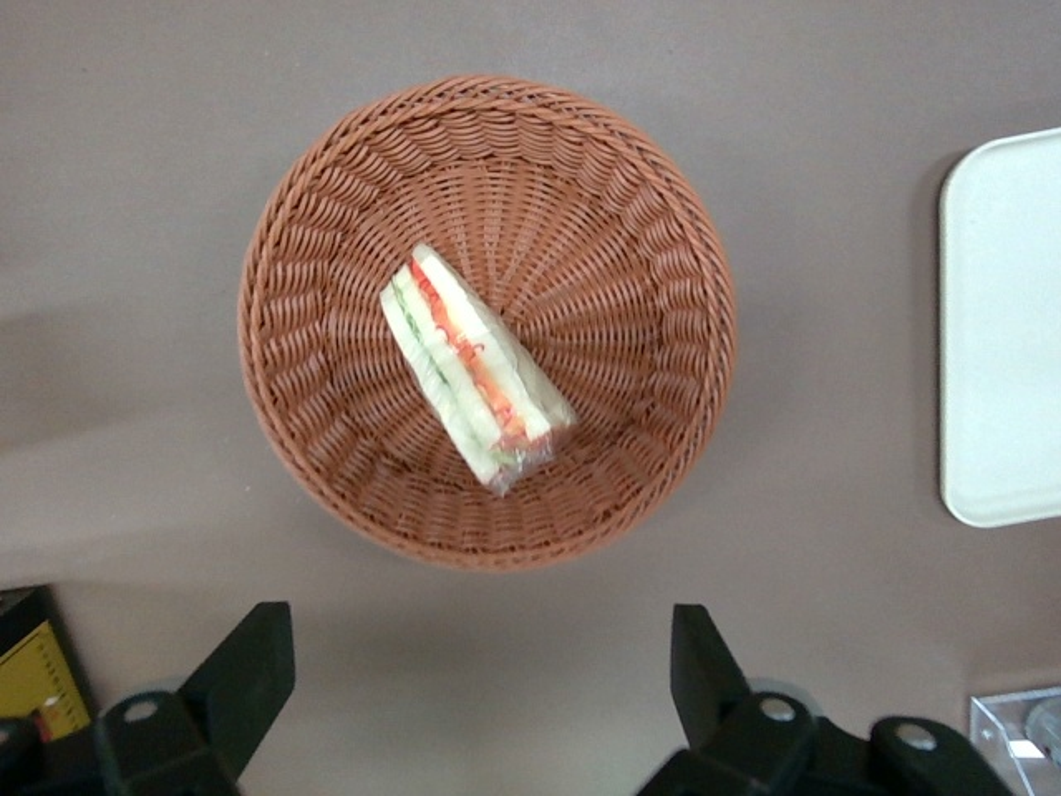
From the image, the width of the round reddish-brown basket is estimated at 28.8 centimetres.
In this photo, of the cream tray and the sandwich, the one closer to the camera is the sandwich.
